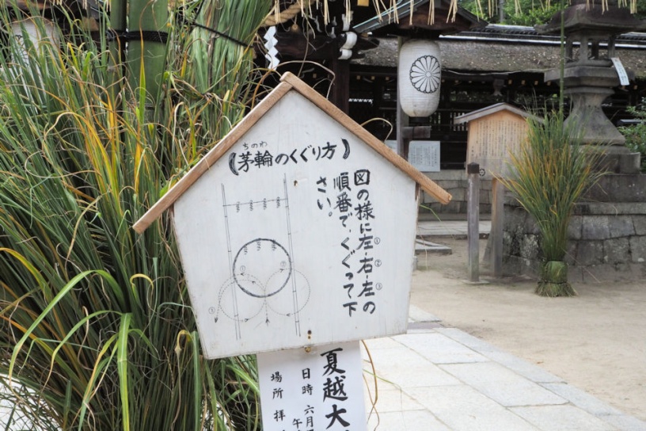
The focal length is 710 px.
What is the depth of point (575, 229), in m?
8.21
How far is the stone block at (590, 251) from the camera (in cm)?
820.3
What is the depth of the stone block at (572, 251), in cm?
821.1
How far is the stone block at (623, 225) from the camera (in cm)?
833.6
